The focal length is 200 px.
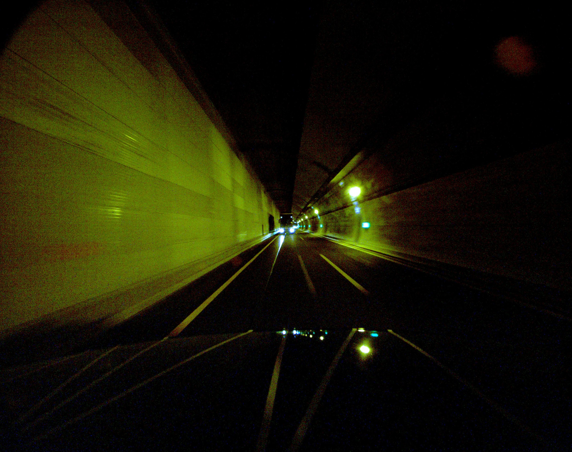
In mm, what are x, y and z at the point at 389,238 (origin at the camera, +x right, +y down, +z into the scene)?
(5653, 546, 11105)

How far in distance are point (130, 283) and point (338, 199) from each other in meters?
17.8

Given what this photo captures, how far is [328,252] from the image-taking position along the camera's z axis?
11.9m

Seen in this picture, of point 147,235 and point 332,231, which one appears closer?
point 147,235

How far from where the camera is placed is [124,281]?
178 inches

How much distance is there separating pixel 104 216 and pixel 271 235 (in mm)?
28649

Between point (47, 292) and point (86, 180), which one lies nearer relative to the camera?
point (47, 292)

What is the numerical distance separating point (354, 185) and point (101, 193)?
13.4 meters

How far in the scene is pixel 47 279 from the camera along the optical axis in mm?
3094

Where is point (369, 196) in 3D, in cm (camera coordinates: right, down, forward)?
(530, -202, 1291)

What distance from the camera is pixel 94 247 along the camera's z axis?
152 inches

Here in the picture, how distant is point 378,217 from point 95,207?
1277cm

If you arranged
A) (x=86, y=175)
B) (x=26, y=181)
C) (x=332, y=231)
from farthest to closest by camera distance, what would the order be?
(x=332, y=231), (x=86, y=175), (x=26, y=181)

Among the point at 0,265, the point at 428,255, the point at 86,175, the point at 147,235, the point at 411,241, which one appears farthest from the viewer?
the point at 411,241

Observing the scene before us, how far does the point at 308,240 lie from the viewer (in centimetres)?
2151

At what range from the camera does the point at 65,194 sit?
3.43 metres

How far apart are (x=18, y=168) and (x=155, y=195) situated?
296cm

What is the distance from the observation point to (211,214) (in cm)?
991

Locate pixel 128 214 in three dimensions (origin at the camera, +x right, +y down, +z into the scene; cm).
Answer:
(-374, -33, 474)

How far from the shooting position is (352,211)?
1737 cm

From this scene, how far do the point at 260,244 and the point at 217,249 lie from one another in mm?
8406

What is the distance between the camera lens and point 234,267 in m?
8.45

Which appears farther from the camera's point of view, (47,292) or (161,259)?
(161,259)
